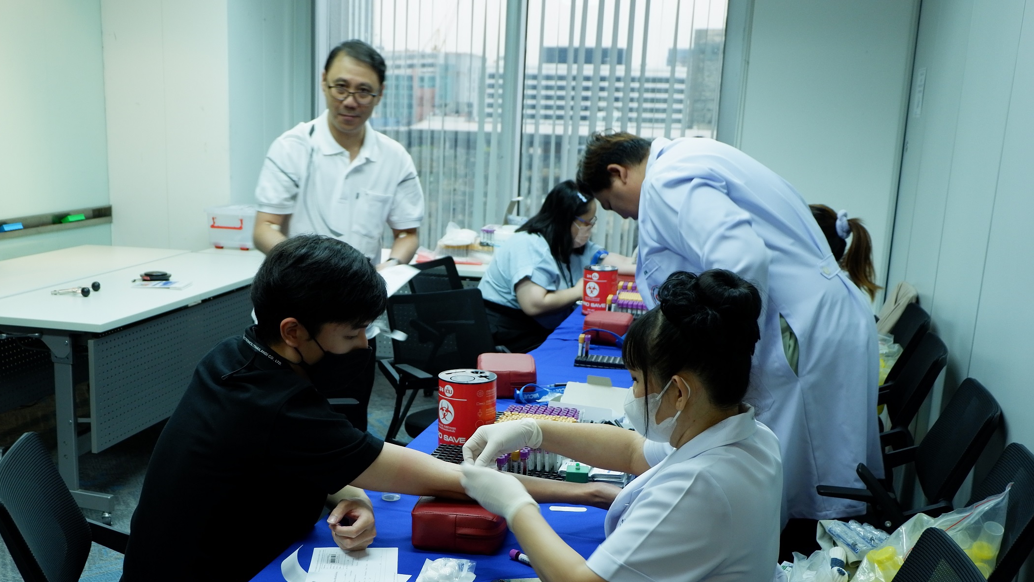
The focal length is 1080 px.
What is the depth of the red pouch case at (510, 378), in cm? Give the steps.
Edge pixels: (476, 368), (535, 368)
Actual size ≈ 15.9 cm
Apparent size = 535 - 476 = 59 px
Distance from the camera = focal length · actual size / apparent size = 1080 · 15.9 / 59 = 291.1 cm
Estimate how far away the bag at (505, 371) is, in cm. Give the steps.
Edge pixels: (476, 368), (535, 368)
Actual size ≈ 15.9 cm
Apparent size = 535 - 476 = 59 px
Distance from the camera = focal length · actual size / apparent size = 1080 · 15.9 / 59 = 291.1 cm
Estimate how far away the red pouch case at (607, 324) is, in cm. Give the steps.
Edge pixels: (583, 321), (632, 321)
Actual size ≈ 16.6 cm
Apparent size = 632 - 583 = 49 px
Distance from the camera = focal length · actual size / apparent size = 1080 · 16.6 / 49 = 365.9 cm
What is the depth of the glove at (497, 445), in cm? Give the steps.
Edge pixels: (462, 451), (542, 433)
Actual size ≈ 14.6 cm
Apparent size = √((542 - 462)² + (451 - 433)²) = 82 px
Distance from the camera = focal length · actual size / apparent size = 1080 · 14.6 / 82 = 192.3 cm
